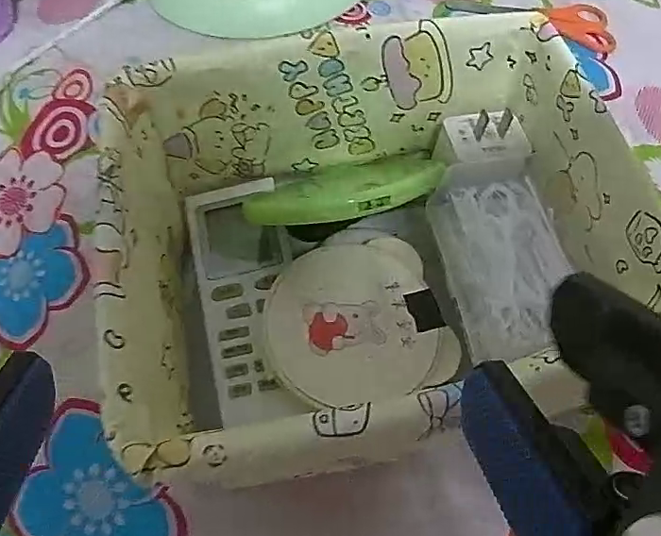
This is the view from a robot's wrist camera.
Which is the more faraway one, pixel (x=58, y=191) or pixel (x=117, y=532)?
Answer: In this photo, of pixel (x=58, y=191) and pixel (x=117, y=532), the more distant one is pixel (x=58, y=191).
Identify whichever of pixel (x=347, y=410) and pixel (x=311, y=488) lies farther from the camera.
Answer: Seen from the camera, of pixel (x=347, y=410) and pixel (x=311, y=488) the further one is pixel (x=311, y=488).
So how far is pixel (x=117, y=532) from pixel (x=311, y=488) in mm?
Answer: The vector from pixel (x=117, y=532) to pixel (x=311, y=488) has a length of 87 mm.
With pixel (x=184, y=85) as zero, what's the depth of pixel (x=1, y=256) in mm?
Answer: The range offset of pixel (x=1, y=256) beyond pixel (x=184, y=85) is 61 mm.
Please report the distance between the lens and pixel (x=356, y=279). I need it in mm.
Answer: Judging by eye, pixel (x=356, y=279) is 240 mm from the camera.
